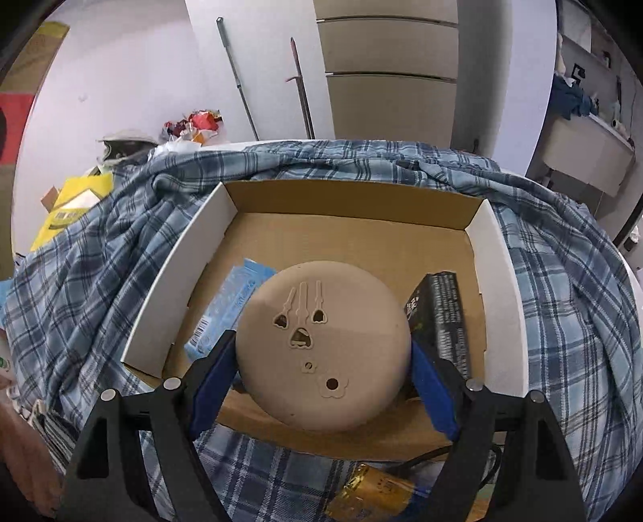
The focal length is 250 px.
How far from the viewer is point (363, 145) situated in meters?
0.302

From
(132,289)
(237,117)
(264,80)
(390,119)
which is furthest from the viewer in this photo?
(237,117)

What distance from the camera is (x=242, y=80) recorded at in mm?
1212

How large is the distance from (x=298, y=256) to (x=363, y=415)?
0.460ft

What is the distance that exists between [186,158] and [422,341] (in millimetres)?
323

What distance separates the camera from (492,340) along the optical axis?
133 mm

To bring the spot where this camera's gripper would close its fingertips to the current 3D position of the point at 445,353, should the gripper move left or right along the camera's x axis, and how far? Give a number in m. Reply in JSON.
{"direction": "right", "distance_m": 0.056}

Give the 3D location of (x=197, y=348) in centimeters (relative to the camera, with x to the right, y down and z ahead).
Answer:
(-7.7, 5.1, 13.6)

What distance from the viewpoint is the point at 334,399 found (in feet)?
0.276

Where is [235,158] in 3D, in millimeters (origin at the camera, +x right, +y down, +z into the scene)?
(-105, -135, 271)

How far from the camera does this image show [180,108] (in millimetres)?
2194

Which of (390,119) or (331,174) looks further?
(390,119)

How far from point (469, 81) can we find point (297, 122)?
1.127 metres

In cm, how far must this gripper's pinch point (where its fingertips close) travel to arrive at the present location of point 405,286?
8.0

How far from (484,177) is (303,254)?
0.217 m

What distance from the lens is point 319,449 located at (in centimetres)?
10.1

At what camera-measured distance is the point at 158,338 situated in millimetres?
150

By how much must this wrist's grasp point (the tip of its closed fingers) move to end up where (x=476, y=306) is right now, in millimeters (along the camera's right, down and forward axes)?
(116, -8, 28)

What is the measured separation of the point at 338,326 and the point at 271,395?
3.9 centimetres

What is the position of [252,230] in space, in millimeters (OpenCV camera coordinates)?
(-64, -35, 225)

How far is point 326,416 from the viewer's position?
0.082 metres

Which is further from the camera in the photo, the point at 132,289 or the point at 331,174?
the point at 331,174

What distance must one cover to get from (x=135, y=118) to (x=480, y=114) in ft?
10.115

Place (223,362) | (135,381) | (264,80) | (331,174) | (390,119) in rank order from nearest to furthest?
(223,362)
(135,381)
(331,174)
(390,119)
(264,80)

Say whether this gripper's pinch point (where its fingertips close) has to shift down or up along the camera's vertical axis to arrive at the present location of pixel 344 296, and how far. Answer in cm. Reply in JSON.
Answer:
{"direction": "up", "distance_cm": 2.4}

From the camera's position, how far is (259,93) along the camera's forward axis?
128.3 cm

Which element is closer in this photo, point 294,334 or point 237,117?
point 294,334
